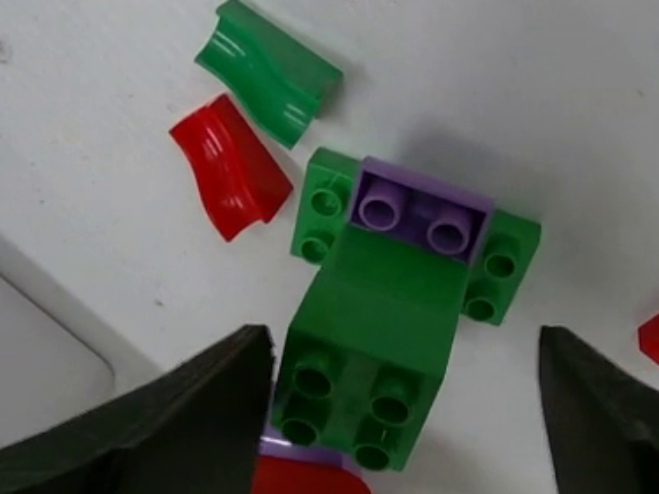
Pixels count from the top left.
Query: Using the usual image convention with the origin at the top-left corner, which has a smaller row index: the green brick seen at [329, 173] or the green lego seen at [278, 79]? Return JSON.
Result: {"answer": "the green lego"}
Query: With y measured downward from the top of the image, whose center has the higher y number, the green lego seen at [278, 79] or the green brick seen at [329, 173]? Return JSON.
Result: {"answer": "the green brick"}
